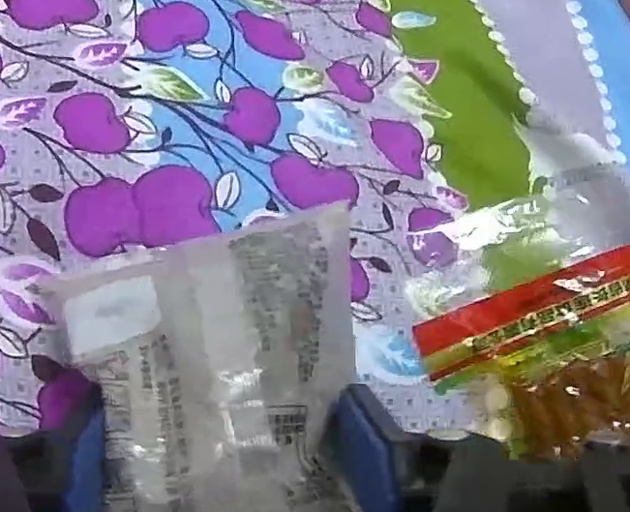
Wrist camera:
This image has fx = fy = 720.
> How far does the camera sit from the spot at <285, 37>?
Around 0.239m.
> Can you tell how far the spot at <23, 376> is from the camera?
Around 0.158m.
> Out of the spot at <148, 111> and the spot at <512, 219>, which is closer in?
The spot at <148, 111>.
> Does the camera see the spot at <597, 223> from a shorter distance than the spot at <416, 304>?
Nope.
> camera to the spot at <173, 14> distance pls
Around 0.226m.
